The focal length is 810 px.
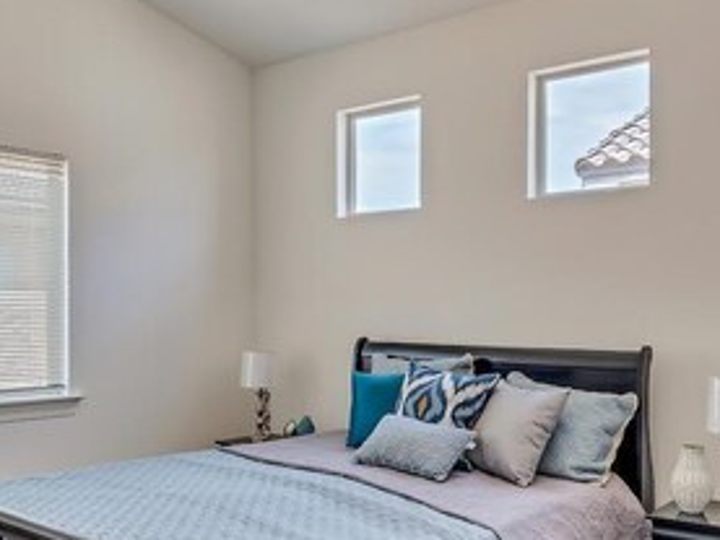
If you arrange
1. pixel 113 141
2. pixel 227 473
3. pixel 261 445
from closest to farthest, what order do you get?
pixel 227 473 → pixel 261 445 → pixel 113 141

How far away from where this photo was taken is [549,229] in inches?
143

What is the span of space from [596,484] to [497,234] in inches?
52.1

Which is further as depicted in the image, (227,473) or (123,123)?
(123,123)

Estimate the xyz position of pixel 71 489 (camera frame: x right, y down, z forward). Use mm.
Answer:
(-960, 749, 2830)

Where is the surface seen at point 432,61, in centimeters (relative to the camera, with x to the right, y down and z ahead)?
(38, -104, 416)

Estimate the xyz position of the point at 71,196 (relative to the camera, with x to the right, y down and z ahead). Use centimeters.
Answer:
(-142, -36, 432)

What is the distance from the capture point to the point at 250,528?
93.2 inches

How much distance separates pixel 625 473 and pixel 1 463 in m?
2.89

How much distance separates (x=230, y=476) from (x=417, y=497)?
2.55ft

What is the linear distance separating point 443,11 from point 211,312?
84.6 inches

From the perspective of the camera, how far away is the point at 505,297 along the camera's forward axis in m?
3.78

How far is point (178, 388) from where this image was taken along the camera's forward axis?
4.71 metres

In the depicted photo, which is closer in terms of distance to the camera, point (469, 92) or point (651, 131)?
point (651, 131)

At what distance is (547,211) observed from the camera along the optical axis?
365 cm

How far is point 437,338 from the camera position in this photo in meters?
4.05

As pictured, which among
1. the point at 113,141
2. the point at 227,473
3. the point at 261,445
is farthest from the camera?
the point at 113,141

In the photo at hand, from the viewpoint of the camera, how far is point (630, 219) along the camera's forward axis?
3.35 m

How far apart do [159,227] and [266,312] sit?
0.82 m

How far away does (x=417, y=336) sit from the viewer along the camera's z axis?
4.14 metres

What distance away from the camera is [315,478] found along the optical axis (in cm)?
302

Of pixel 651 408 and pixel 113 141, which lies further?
pixel 113 141

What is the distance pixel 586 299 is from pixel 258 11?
2320 mm
